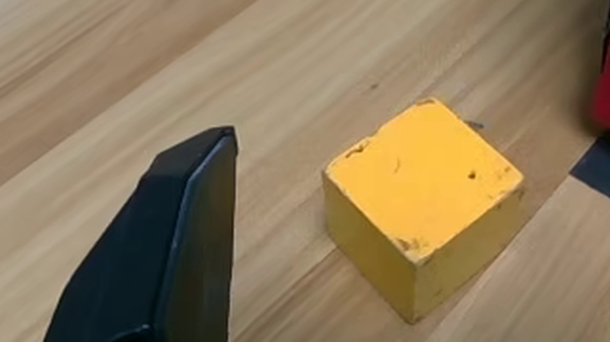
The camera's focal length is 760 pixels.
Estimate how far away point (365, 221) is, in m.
0.19
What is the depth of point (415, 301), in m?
0.20
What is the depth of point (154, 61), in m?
0.28
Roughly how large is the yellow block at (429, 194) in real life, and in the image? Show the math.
Real size ≈ 5.1 cm
Edges: (355, 261), (487, 143)
Apparent size = √((487 - 355)² + (261 - 143)²) = 177 px
